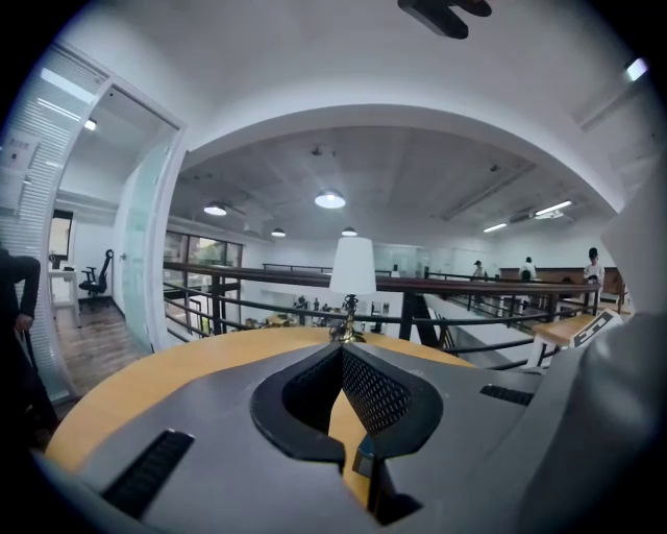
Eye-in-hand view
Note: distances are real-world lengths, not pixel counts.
distance from the spot at pixel [443, 253] to the spot at pixel [466, 228] - 136 cm
sensor-to-spot at pixel [223, 313] distance - 489 cm
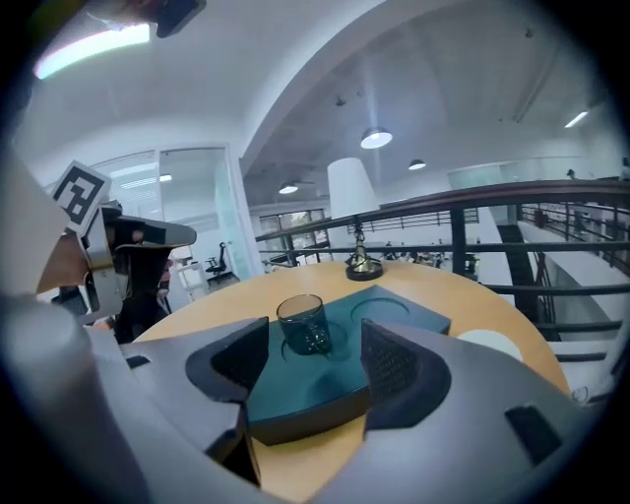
distance from the spot at pixel [264, 222] to the spot at pixel [344, 154] - 361 cm
sensor-to-spot at pixel [438, 155] distance - 327 cm
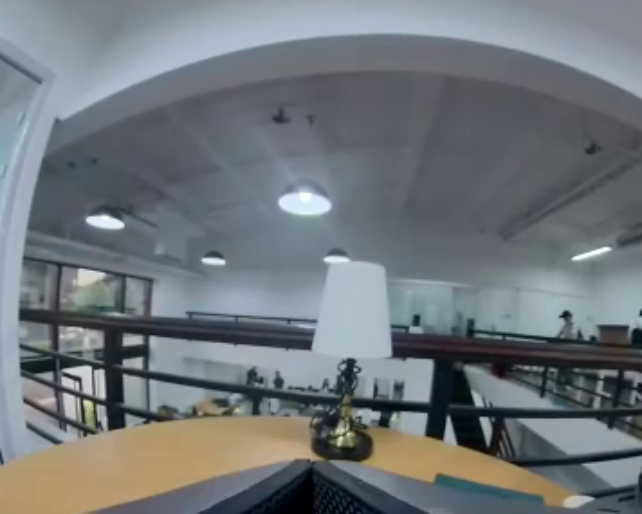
distance from the spot at pixel [532, 285] to the spot at pixel [516, 376] - 230 cm
sensor-to-spot at pixel [532, 285] distance - 526 cm
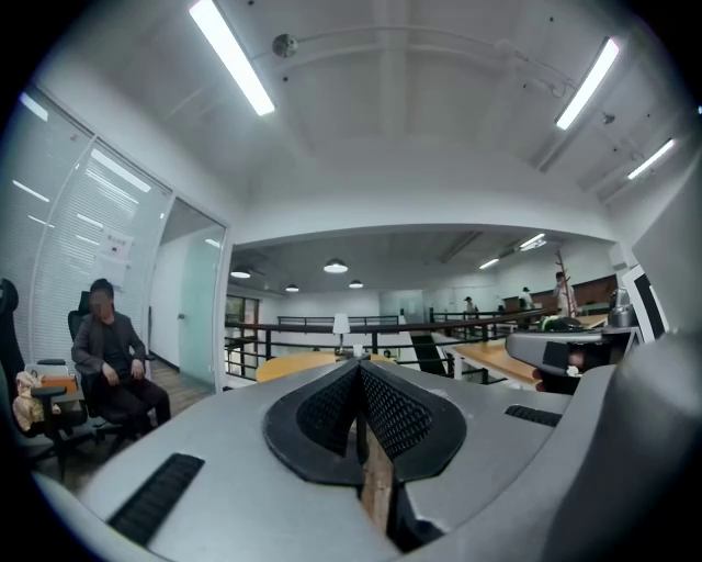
distance from the spot at pixel [312, 137] to the spot at pixel [487, 161] - 269 cm
sensor-to-spot at pixel [319, 225] distance - 195 cm
